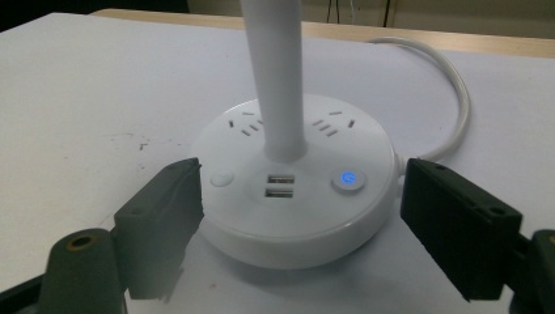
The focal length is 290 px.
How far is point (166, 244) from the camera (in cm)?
7.3
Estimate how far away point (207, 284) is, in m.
0.136
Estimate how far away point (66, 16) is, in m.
0.511
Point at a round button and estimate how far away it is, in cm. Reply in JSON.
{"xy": [347, 177], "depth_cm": 13.5}
